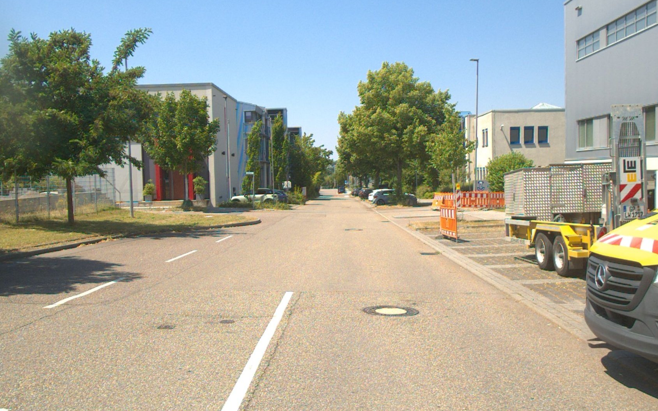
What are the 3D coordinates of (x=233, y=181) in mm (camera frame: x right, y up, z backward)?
(-9192, 2146, -60206)

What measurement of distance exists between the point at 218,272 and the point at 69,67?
1125 cm

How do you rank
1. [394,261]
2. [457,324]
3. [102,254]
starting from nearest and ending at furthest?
[457,324] → [394,261] → [102,254]

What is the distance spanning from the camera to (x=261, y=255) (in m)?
16.2

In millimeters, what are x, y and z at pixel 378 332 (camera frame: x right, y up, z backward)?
(576, -1408, -7317)

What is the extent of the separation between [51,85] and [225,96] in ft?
117

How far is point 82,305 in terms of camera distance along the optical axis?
8940 mm

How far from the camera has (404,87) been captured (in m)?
51.2

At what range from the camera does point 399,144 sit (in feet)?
167

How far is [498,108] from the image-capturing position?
55888 millimetres

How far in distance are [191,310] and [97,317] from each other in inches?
47.2

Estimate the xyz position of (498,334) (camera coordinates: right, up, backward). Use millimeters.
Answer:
(1976, -1429, -7318)

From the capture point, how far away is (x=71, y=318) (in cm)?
788

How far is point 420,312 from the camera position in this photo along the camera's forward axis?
28.6ft

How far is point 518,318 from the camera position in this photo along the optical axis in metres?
8.22

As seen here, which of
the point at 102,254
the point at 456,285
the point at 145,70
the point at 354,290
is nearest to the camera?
the point at 354,290

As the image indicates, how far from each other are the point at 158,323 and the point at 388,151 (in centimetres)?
4659

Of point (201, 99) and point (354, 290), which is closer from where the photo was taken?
point (354, 290)

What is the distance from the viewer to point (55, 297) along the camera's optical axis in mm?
9629

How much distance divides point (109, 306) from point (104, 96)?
15473 millimetres

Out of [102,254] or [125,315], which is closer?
[125,315]

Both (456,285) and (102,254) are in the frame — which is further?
(102,254)

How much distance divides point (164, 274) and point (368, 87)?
42.1m
